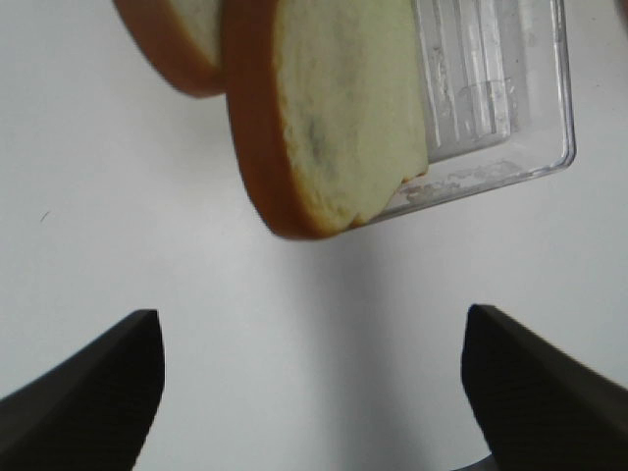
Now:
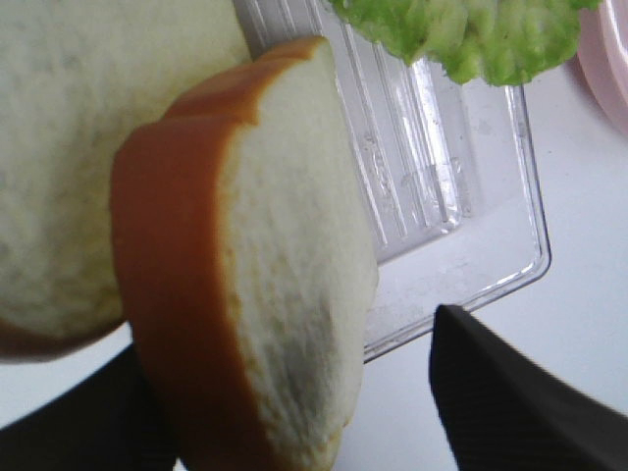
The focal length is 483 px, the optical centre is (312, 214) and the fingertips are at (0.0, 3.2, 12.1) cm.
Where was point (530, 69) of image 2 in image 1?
out of view
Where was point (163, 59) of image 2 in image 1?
out of view
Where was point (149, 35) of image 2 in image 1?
out of view
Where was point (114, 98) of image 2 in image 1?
out of view
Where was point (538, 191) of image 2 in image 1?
[569, 94]
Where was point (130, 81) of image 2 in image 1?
out of view
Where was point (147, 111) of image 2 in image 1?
out of view
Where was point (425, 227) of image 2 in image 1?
[475, 136]
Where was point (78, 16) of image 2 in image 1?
out of view
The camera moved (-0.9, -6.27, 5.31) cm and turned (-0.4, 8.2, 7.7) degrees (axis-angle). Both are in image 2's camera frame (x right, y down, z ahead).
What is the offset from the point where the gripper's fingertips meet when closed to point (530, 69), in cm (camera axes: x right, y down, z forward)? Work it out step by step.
Match in image 1: out of view, so can't triangulate
Depth ≈ 15.9 cm
Right of the camera = (x − centre x) × depth ÷ focal length = (530 − 312) × 15.9 ÷ 483 = 7.2 cm
Down from the camera = (y − centre y) × depth ÷ focal length = (69 − 214) × 15.9 ÷ 483 = -4.8 cm
Offset = (right, down, depth) − fingertips = (7.2, -4.8, 15.9) − (0.0, 3.2, 12.1) = (7.2, -8.0, 3.8) cm
Between the fingers? no
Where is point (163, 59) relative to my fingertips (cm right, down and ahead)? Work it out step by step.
Match in image 1: out of view, so can't triangulate
Depth ≈ 12.6 cm
Right of the camera = (x − centre x) × depth ÷ focal length = (163 − 312) × 12.6 ÷ 483 = -3.9 cm
Down from the camera = (y − centre y) × depth ÷ focal length = (59 − 214) × 12.6 ÷ 483 = -4.0 cm
Offset = (right, down, depth) − fingertips = (-3.9, -4.0, 12.6) − (0.0, 3.2, 12.1) = (-3.9, -7.2, 0.5) cm
Between the fingers? no
